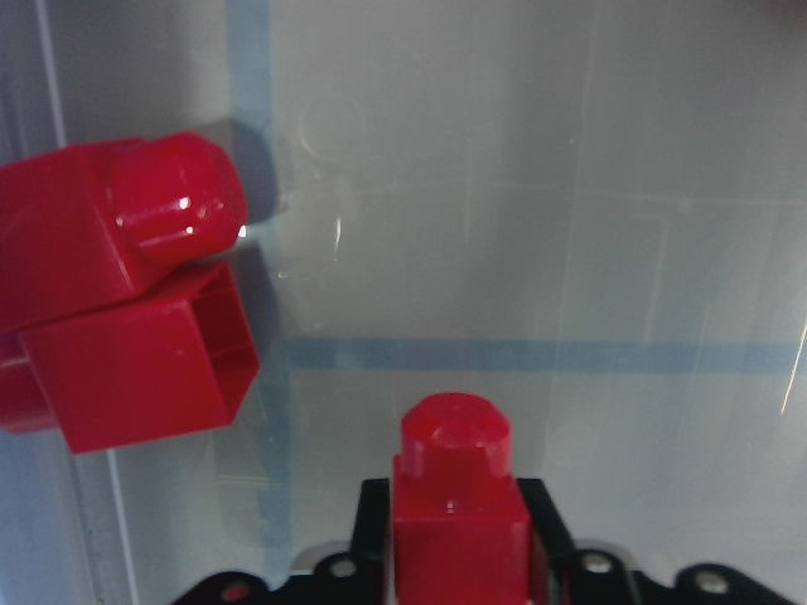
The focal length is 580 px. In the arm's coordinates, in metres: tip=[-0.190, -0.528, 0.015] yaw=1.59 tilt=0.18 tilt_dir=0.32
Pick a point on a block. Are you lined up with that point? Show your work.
Block: pixel (453, 506)
Going straight down, the gripper lands at: (452, 514)
Offset right in the picture: about -0.003 m
Offset up in the picture: about 0.016 m
Picture right, in the arm's axes = (cos(yaw), sin(yaw)) = (cos(1.59), sin(1.59)) = (-0.019, 1.000)
Picture up, in the arm's axes = (-sin(yaw), cos(yaw)) = (-1.000, -0.019)
Move = offset right * picture right + offset up * picture up = -0.003 * (-0.019, 1.000) + 0.016 * (-1.000, -0.019) = (-0.016, -0.003) m
Target = tip + move = (-0.190, -0.528) + (-0.016, -0.003) = (-0.206, -0.531) m
Distance to move = sqrt((-0.016)^2 + (-0.003)^2) = 0.016 m
Lined up (within 0.02 m)? 0.016 < 0.02, so yes
